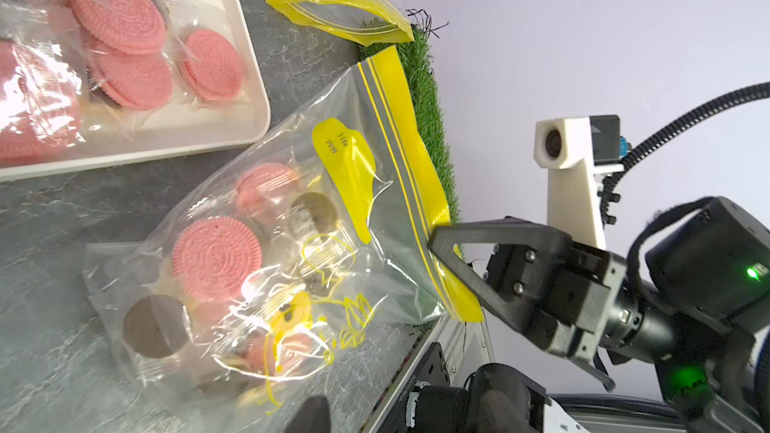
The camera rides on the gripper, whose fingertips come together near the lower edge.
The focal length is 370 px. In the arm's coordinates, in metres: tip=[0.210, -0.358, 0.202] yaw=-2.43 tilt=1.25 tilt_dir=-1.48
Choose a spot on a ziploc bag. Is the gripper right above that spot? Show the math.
Ziploc bag: at (268, 283)
Where the gripper would land: (73, 399)
Gap right in the image ≈ 0.031 m
Gap up in the image ≈ 0.048 m
Image right, in the arm's axes = (cos(yaw), sin(yaw)) = (cos(-2.43), sin(-2.43)) = (-0.757, -0.653)
Image up, in the arm's axes = (-sin(yaw), cos(yaw)) = (0.653, -0.757)
Move = gap right × image right + gap up × image up = 0.031 × (-0.757, -0.653) + 0.048 × (0.653, -0.757) = (0.008, -0.057) m
Goal = tip + move = (0.210, -0.358) + (0.008, -0.057) = (0.218, -0.415) m
Length of the move = √(0.008² + (-0.057)²) = 0.058 m
Lined up (within 0.02 m)? 0.058 ≥ 0.02, so no
